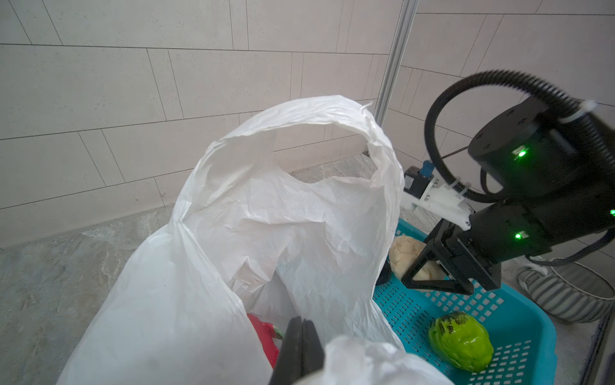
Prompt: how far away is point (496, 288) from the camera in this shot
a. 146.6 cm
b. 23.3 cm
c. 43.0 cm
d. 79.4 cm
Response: b.

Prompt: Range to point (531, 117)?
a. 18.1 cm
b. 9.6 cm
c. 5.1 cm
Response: a.

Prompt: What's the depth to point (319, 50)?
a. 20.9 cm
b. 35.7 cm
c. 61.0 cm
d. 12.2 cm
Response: c.

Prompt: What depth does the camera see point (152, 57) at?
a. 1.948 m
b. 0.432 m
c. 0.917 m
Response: b.

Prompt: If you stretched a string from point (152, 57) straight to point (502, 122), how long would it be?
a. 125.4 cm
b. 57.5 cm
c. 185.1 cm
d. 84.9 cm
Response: b.

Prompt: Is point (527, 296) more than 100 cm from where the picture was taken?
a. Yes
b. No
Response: b.

